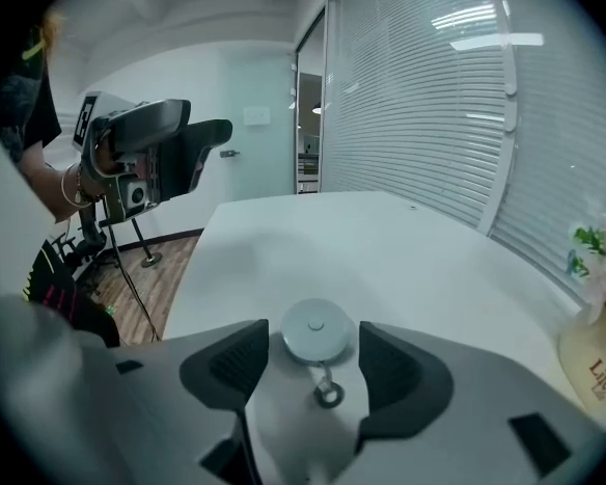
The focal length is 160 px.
- Does the point at column 271, row 198 appear closer to the camera than the point at column 388, row 166 in this picture?
- yes
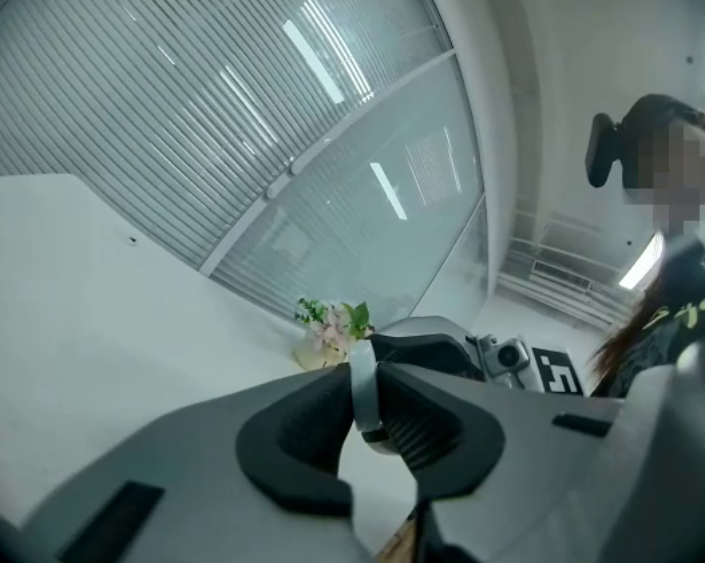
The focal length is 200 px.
- Does the tape measure located at column 365, row 387 appear closer to the camera than the point at column 289, row 78 in this picture?
- yes
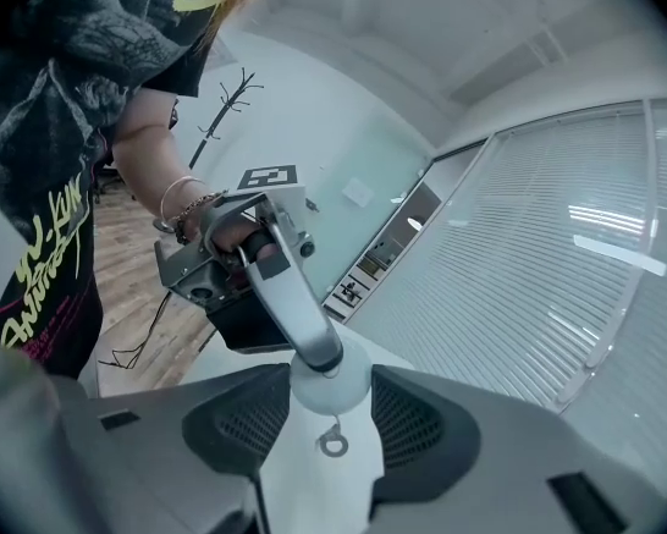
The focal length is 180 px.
- Does the point at column 260, row 268 appear closer to the camera than the point at column 364, row 108 in this picture?
- yes
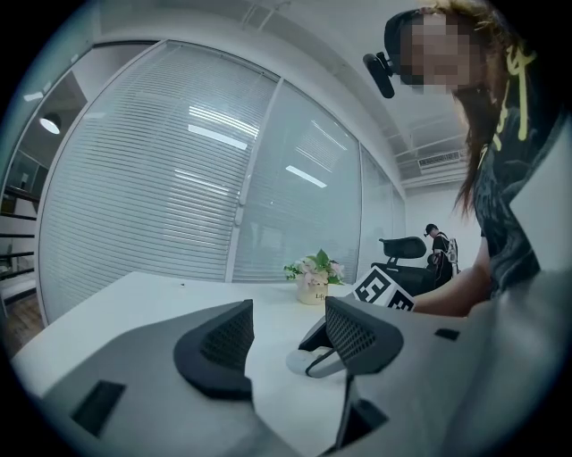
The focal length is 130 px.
- Does the flower pot located at column 313, row 278 appear closer to the camera than the point at column 273, row 332 in this picture?
- no
